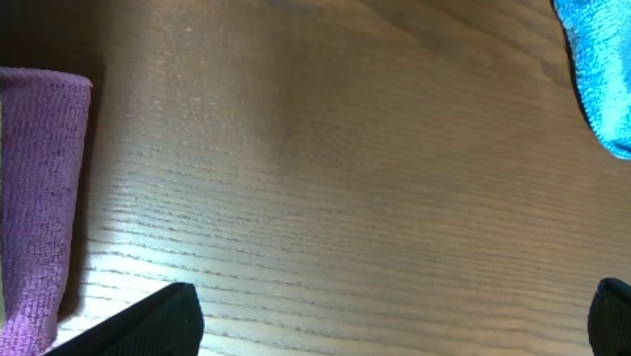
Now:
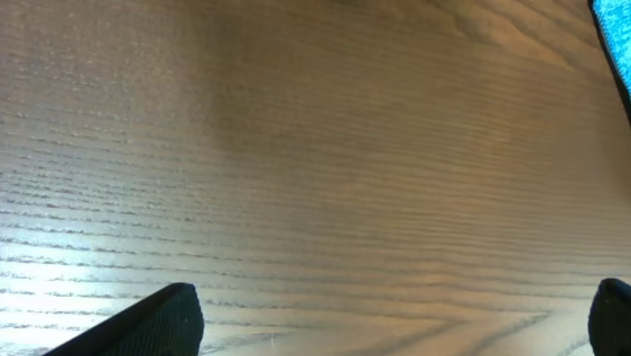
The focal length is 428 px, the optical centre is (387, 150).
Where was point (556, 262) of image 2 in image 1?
out of view
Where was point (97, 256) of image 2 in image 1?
[205, 278]
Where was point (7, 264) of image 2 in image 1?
[133, 279]
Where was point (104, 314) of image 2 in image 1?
[206, 332]
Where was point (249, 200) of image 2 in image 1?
[340, 234]
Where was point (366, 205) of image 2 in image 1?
[448, 245]
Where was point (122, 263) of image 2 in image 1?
[225, 286]
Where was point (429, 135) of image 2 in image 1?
[513, 178]
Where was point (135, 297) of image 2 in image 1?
[234, 318]
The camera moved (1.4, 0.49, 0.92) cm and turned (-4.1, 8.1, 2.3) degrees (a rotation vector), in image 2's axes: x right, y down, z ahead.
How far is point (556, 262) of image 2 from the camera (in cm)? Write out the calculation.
Same point in image 1: out of view, so can't triangulate
Depth ≈ 31.6 cm
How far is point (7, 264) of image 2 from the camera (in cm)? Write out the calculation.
Same point in image 1: (133, 279)
Lens distortion: too large to triangulate
Depth ≈ 17.7 cm
